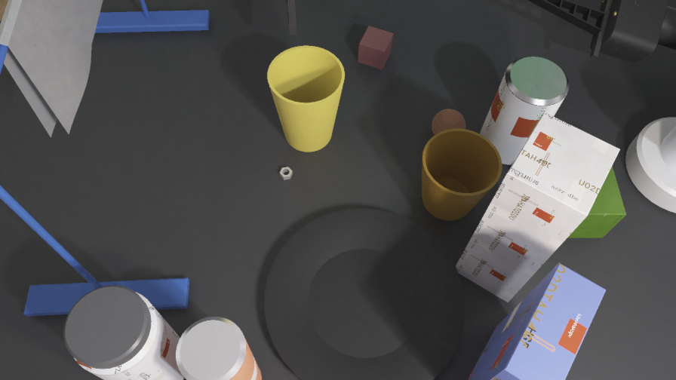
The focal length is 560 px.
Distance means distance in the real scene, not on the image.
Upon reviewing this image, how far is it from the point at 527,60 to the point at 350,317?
327mm

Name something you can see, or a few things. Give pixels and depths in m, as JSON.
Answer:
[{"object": "ball", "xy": [447, 121], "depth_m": 0.651}, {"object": "jar", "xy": [121, 336], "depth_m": 0.413}, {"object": "block", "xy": [375, 47], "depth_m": 0.709}, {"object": "cup", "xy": [458, 172], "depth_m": 0.641}]

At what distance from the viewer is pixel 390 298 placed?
0.58 metres

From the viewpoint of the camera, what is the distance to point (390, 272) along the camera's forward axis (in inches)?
23.35

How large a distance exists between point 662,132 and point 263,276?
19.29 inches

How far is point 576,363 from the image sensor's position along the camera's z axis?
555 mm

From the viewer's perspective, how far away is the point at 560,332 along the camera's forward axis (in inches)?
15.39

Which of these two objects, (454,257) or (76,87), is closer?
(76,87)

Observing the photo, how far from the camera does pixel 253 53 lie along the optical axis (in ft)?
2.45

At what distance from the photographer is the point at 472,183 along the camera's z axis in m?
0.63

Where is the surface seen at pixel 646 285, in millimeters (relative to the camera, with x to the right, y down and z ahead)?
(331, 102, 597)

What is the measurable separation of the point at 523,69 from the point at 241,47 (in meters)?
0.37

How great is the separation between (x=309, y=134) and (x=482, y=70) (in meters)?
0.27

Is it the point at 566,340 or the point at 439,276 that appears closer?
the point at 566,340

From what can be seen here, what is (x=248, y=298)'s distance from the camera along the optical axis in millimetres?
580

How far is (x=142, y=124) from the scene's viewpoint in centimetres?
68.5

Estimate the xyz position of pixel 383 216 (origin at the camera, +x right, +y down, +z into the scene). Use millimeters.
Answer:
(50, 29, 614)

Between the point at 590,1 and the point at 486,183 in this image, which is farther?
the point at 590,1
